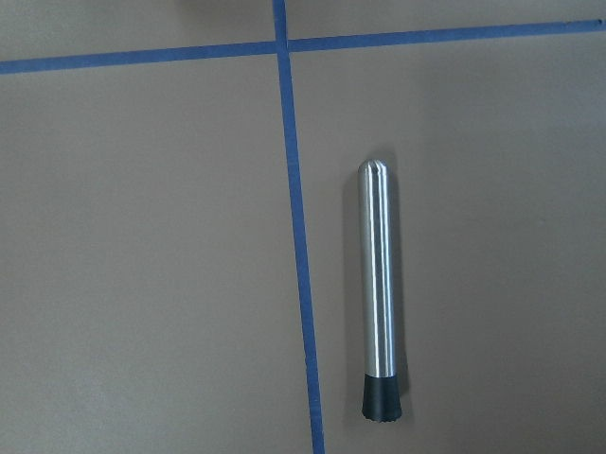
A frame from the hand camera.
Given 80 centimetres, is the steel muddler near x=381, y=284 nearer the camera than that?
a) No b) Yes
b
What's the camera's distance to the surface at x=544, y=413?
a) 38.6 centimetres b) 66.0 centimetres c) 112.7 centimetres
a
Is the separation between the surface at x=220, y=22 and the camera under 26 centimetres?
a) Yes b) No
b
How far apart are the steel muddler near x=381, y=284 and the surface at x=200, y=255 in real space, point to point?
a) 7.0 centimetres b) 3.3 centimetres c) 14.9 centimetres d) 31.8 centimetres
c
